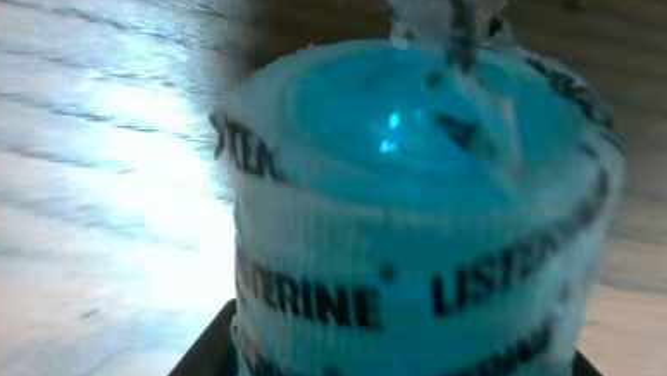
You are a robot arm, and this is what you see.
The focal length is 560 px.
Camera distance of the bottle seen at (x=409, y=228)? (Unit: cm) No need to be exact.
About 6cm
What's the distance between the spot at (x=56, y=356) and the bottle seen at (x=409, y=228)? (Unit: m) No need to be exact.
About 0.09m
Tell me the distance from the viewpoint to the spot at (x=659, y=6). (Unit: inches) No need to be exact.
About 3in
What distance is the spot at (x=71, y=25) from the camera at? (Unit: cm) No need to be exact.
About 8cm
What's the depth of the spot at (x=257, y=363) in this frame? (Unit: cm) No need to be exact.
About 7cm
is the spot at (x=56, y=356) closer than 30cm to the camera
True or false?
True
